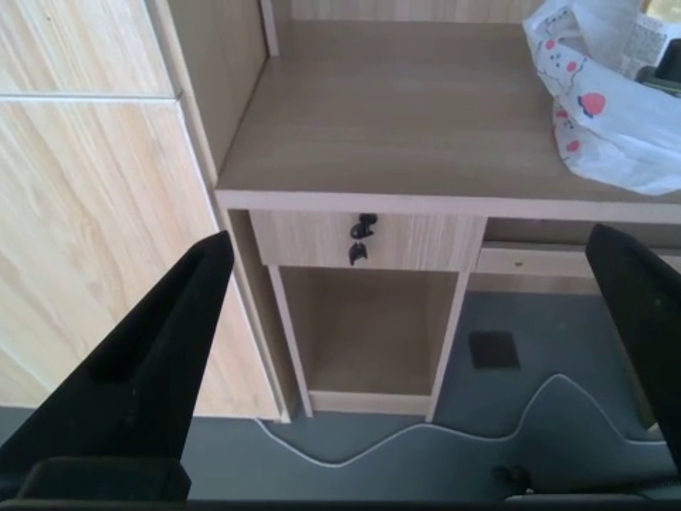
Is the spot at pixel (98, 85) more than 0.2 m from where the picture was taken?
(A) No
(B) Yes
B

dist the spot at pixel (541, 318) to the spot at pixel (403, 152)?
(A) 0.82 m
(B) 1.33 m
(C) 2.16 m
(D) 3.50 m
A

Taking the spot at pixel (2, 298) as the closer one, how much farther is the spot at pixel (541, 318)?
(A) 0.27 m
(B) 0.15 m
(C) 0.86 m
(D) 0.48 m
D

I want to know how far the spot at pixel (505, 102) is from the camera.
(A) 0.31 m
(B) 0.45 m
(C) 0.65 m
C

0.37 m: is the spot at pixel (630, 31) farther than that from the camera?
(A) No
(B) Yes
B

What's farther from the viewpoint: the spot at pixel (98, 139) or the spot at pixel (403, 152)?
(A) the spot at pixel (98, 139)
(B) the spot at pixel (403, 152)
B

